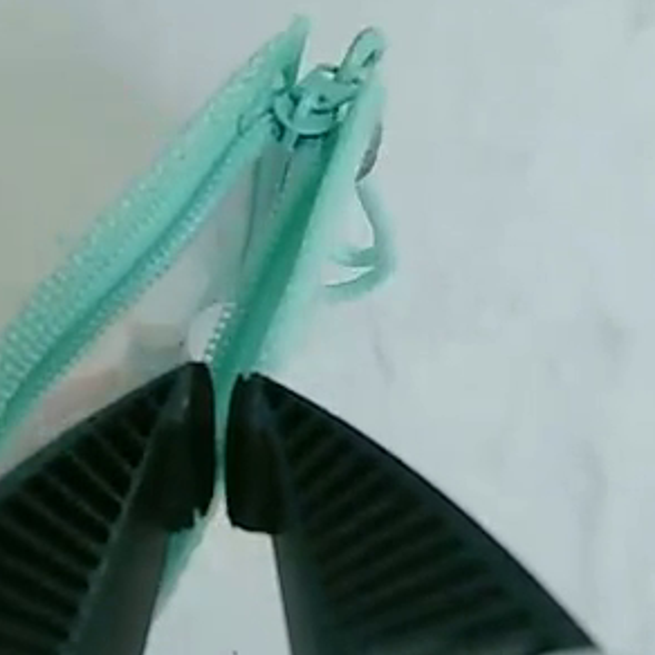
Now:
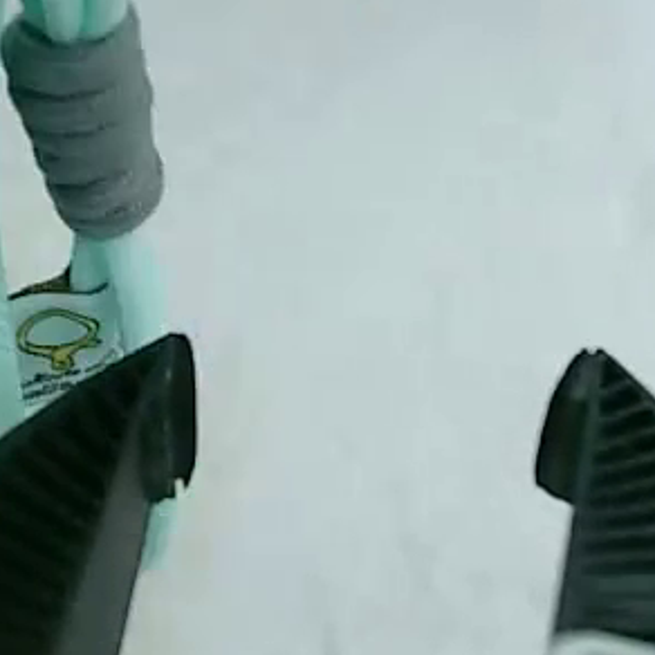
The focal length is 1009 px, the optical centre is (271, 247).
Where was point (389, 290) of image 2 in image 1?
[425, 44]
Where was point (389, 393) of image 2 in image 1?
[420, 128]
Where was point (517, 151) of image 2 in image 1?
out of view
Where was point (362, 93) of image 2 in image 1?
out of view
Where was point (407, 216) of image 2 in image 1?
out of view
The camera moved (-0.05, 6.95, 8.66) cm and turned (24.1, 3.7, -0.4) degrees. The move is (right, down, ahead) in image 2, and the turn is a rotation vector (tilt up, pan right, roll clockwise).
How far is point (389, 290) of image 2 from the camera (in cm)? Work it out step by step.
Same point in image 1: (425, 44)
Lens distortion: small
With the camera's turn undone = (425, 44) rotated by (-24.1, -3.7, 0.4) degrees = (358, 476)
Disparity in y = 476 − 290 = 186 px
Pixels from centre = 476 − 247 = 229 px
Depth = (focal length × move down − pixels from centre × move ahead) / disparity = (1009 × 6.95 − 229 × 8.66) / 186 = (7012.55 − 1983.14) / 186 = 5029.41 / 186 = 27.0 cm
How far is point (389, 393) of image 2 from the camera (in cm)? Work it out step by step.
Same point in image 1: (420, 128)
Lens distortion: small
With the camera's turn undone = (420, 128) rotated by (-24.1, -3.7, 0.4) degrees = (357, 563)
Disparity in y = 563 − 393 = 170 px
Pixels from centre = 563 − 247 = 316 px
Depth = (focal length × move down − pixels from centre × move ahead) / disparity = (1009 × 6.95 − 316 × 8.66) / 170 = (7012.55 − 2736.56) / 170 = 4275.99 / 170 = 25.2 cm
